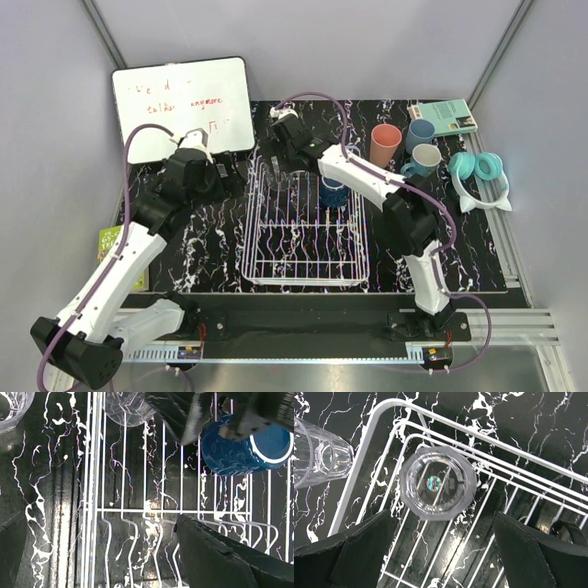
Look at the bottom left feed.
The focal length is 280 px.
- lateral correction for the navy mug at pixel (245, 449) (metres): 0.173 to the right
- forward distance from fingertips along the gripper's pointing direction to the navy mug at pixel (245, 449) (metres): 0.175
